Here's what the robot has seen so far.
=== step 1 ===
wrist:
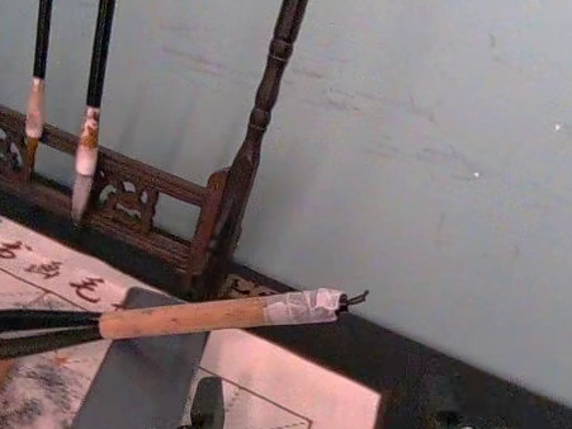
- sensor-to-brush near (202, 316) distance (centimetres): 22.5
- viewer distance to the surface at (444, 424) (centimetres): 14.0
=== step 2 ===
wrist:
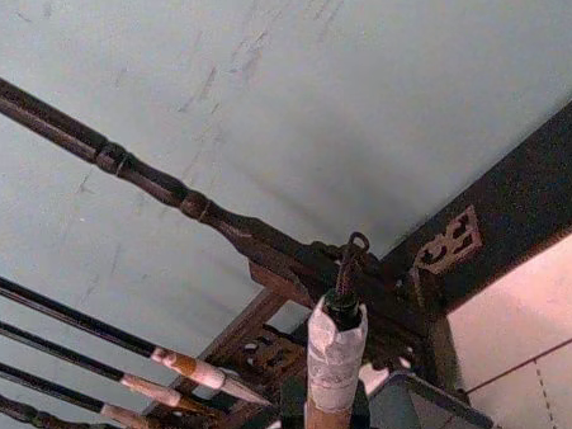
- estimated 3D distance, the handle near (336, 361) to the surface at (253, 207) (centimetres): 25.9
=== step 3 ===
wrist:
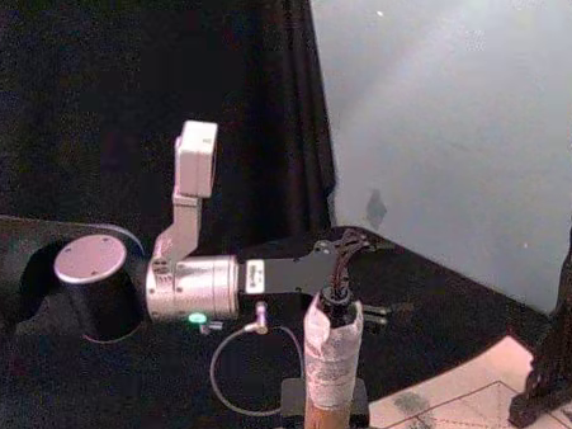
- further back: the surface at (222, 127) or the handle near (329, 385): surface at (222, 127)
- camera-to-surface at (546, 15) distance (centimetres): 51.6
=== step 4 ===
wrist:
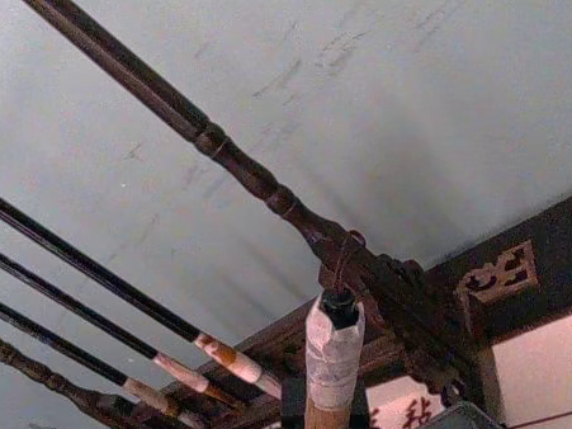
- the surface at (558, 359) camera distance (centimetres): 24.8
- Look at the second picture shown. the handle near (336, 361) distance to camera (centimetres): 12.6
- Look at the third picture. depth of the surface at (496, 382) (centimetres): 47.3
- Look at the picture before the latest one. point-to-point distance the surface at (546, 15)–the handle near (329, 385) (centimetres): 53.5
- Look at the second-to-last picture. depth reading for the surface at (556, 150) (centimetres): 53.4
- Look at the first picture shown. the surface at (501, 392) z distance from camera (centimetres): 39.9
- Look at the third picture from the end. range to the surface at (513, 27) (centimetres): 27.5
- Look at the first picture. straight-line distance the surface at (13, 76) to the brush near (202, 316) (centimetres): 38.2
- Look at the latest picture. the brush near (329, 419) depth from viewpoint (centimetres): 14.1
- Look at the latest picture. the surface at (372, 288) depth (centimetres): 23.3
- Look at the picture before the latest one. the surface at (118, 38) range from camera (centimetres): 88.7
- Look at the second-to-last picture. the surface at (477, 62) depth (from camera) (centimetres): 61.4
